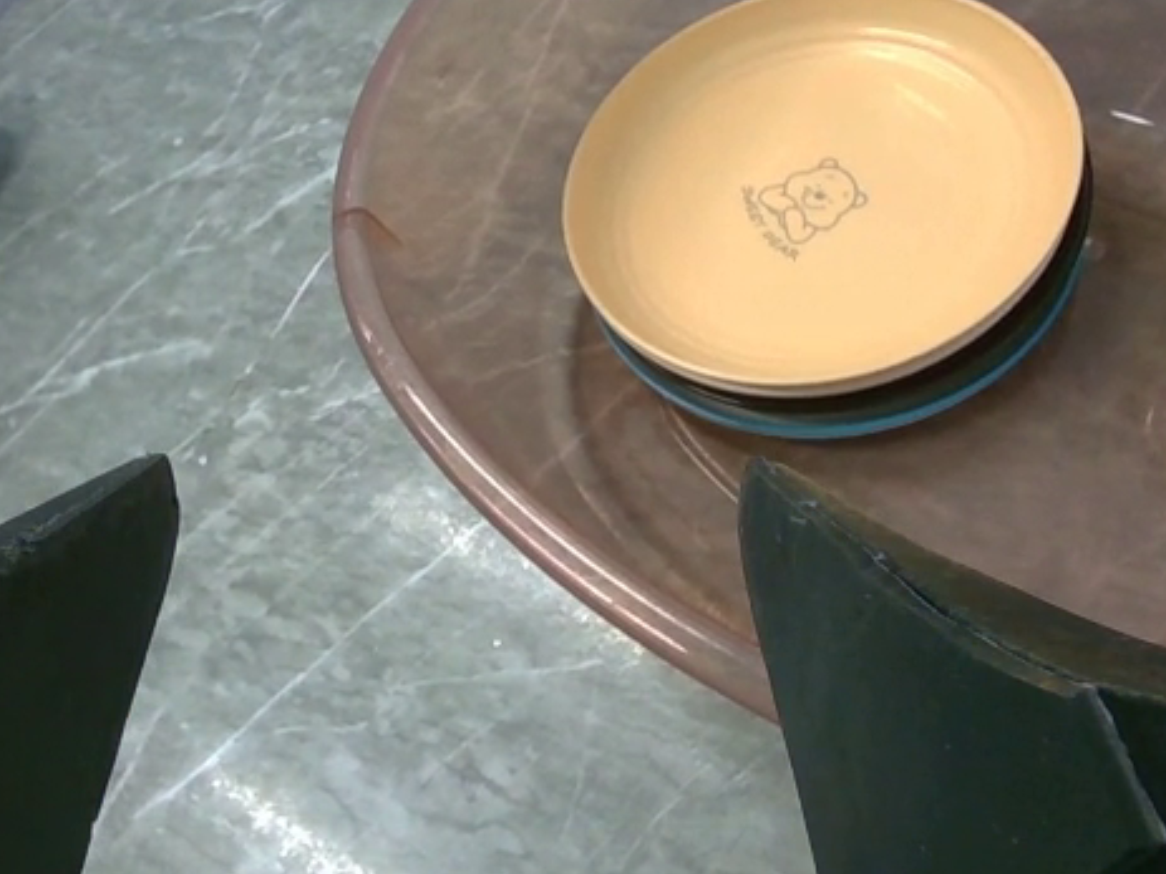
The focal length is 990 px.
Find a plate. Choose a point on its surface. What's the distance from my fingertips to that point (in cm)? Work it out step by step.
Where the fingertips would meet: at (452, 483), depth ≈ 14.9 cm
Plate: at (824, 187), depth ≈ 41.2 cm
Ahead = object depth - fingertip depth = 41.2 - 14.9 = 26.3 cm
Right of the fingertips ≈ 14.6 cm
Down from the fingertips ≈ -9.0 cm
Straight-line distance = √(ahead² + right² + down²) = √(26.3² + 14.6² + (-9.0)²) = 31.4 cm
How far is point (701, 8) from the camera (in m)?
0.55
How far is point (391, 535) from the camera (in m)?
0.46
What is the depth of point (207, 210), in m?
0.63
